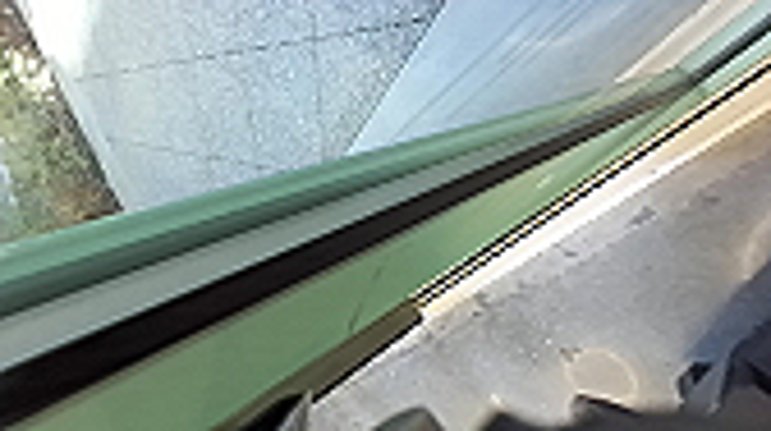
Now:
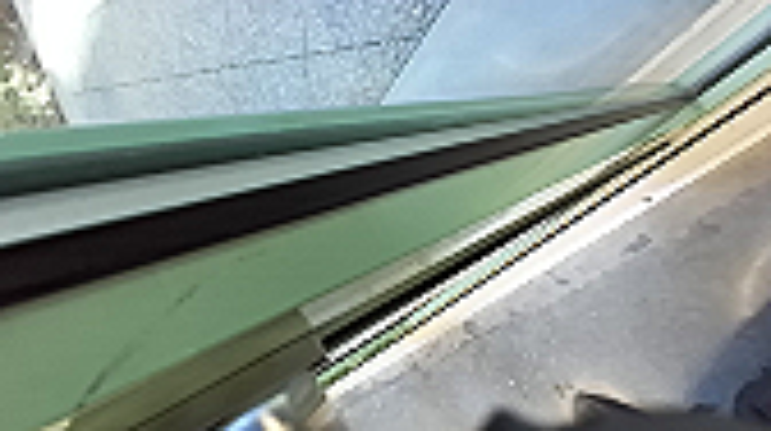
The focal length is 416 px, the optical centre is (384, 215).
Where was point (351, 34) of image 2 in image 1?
[360, 16]
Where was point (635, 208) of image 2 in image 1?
[642, 180]
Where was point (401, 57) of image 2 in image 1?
[410, 39]
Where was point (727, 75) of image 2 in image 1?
[728, 62]
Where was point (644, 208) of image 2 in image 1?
[650, 180]
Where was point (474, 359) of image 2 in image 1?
[485, 329]
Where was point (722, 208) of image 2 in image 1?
[722, 181]
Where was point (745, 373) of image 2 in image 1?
[740, 332]
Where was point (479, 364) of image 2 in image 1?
[490, 333]
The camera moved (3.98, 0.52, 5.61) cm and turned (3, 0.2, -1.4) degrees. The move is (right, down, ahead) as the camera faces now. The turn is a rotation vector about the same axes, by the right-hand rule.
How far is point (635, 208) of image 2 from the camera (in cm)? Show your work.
In image 1: (642, 180)
Lens distortion: small
With the camera's turn undone = (642, 180) rotated by (-3, -0.2, 1.4) degrees = (640, 208)
Shift in x = 640 − 635 = 5 px, too small to triangulate
Depth ≈ 90.3 cm
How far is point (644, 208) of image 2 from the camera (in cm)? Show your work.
In image 1: (650, 180)
Lens distortion: small
With the camera's turn undone = (650, 180) rotated by (-3, -0.2, 1.4) degrees = (648, 208)
Shift in x = 648 − 644 = 4 px, too small to triangulate
Depth ≈ 89.1 cm
